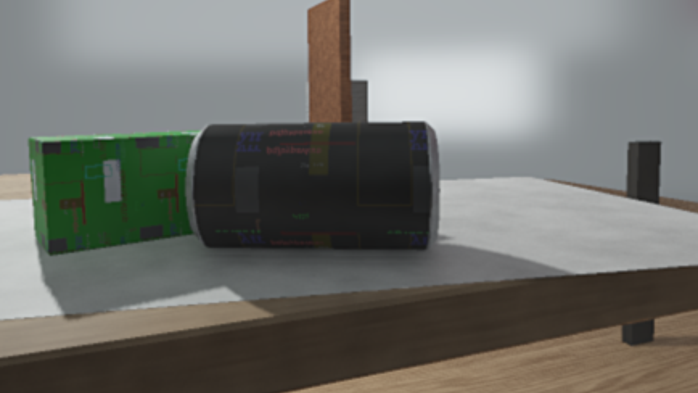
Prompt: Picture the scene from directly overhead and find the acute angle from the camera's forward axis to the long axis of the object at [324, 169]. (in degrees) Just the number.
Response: 87

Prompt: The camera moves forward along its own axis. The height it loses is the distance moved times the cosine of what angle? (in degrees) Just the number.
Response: 81

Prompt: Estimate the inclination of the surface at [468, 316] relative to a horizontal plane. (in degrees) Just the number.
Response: 90

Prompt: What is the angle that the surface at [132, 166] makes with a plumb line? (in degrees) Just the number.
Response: 0

